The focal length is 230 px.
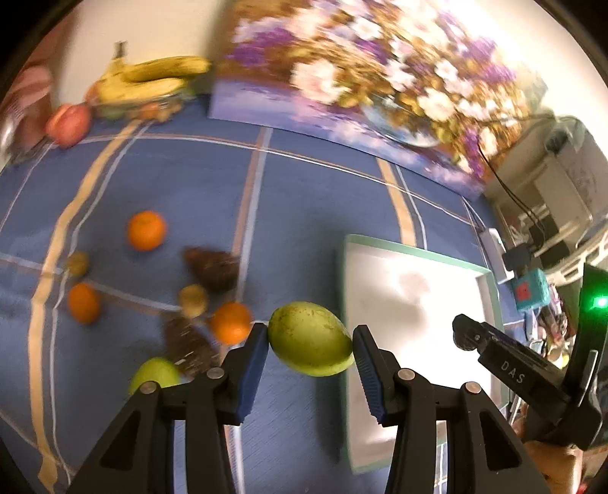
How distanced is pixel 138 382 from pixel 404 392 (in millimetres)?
168

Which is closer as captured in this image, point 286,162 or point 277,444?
point 277,444

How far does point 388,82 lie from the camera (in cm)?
26.1

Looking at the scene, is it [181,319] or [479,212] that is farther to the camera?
[479,212]

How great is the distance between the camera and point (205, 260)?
0.603 ft

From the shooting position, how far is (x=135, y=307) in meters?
0.165

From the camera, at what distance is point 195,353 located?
146 mm

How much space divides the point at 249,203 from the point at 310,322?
0.176 meters

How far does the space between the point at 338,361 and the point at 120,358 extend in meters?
0.182

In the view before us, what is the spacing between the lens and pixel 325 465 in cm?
15.5

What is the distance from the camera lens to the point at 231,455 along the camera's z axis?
0.458 ft

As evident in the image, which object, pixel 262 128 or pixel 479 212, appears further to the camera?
pixel 479 212

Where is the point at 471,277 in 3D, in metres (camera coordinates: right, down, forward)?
(0.276, 0.020, 0.323)

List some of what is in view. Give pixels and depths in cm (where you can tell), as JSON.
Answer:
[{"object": "white tray", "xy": [344, 289], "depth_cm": 21.0}, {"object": "green mango", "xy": [310, 338], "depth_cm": 10.7}, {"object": "red apple", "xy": [68, 120]}]

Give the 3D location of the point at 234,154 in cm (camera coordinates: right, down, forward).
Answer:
(-9.5, -14.6, 26.9)

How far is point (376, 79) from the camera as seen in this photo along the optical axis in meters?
0.258

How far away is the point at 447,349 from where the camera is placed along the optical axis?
0.815ft

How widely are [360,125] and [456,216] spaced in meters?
0.255
